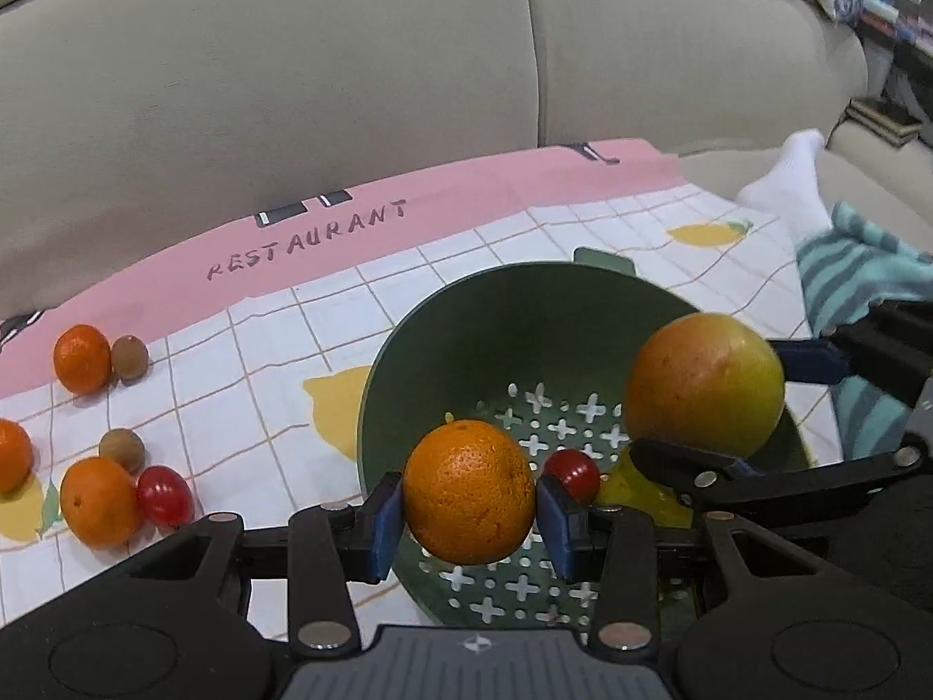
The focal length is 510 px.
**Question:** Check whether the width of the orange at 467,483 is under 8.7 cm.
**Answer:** yes

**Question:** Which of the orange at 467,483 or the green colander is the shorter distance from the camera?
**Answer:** orange

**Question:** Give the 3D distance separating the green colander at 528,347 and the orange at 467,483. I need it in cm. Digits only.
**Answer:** 15

